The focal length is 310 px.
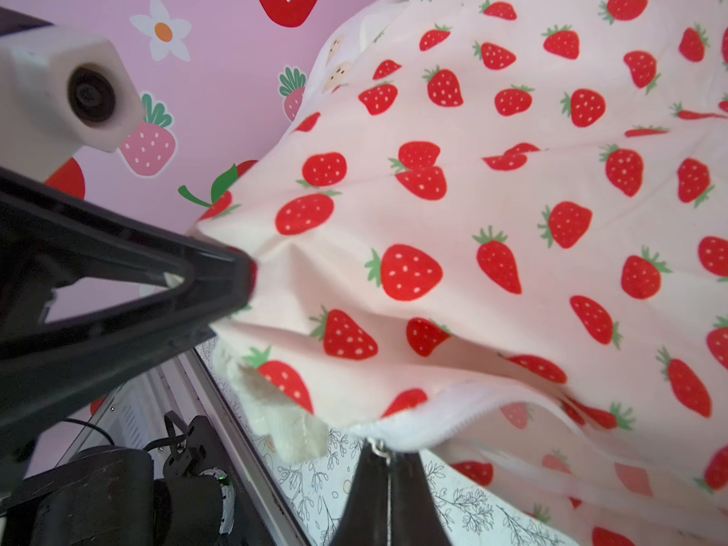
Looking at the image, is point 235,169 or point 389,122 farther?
point 235,169

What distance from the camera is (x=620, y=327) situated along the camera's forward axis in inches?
4.72

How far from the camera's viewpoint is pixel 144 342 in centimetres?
8.0

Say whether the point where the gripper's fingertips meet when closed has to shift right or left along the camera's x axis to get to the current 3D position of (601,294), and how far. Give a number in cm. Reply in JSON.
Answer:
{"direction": "right", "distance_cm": 9.5}

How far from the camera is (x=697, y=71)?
166 millimetres

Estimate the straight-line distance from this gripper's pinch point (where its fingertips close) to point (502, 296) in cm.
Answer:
6.0

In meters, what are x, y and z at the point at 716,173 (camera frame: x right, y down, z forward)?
(0.183, -0.048, 0.143)

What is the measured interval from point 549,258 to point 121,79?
178mm

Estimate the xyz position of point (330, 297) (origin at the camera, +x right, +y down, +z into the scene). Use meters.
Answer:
(-0.010, 0.007, 0.095)

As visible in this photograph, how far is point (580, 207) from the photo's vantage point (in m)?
0.136

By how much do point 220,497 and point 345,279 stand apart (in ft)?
1.009

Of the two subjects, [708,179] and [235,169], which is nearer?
[708,179]

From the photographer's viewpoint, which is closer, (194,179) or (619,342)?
(619,342)

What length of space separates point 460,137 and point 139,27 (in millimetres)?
458

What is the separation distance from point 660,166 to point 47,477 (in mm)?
397

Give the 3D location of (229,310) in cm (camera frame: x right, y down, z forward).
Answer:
(-3.7, 1.0, 8.9)

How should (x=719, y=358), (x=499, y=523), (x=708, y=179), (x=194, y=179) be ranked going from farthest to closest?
1. (x=194, y=179)
2. (x=499, y=523)
3. (x=708, y=179)
4. (x=719, y=358)

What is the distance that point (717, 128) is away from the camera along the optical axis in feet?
0.488

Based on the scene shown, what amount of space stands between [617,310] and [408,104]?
0.129m

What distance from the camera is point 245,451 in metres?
0.341

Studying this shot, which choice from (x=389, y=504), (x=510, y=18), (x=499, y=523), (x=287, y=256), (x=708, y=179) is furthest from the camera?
(x=499, y=523)

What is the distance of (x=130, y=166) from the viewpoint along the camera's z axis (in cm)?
43.9

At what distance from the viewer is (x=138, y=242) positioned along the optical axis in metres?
0.084

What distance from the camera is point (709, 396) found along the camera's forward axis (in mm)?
113

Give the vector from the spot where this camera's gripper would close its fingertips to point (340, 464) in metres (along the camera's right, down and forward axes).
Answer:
(-0.029, 0.110, 0.184)

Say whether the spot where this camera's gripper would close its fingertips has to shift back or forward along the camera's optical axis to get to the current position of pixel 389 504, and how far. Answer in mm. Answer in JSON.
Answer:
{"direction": "back", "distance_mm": 28}

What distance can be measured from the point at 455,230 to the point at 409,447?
70 millimetres
